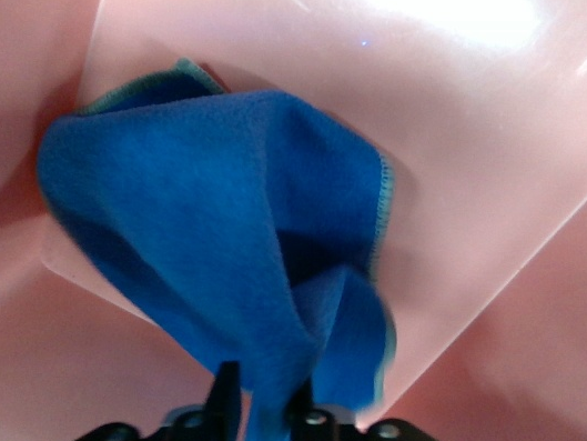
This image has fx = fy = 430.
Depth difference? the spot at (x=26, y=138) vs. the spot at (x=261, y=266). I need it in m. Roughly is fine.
0.04 metres.

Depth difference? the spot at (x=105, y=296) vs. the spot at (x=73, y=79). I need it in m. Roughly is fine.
0.05 metres.

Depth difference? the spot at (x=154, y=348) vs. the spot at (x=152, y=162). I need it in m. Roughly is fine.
0.09 metres.

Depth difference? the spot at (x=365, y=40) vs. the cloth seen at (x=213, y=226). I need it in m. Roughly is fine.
0.03 metres.

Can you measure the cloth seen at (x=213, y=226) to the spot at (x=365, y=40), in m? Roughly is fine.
0.10 metres.

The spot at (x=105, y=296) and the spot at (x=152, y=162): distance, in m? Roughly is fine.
0.13 metres.

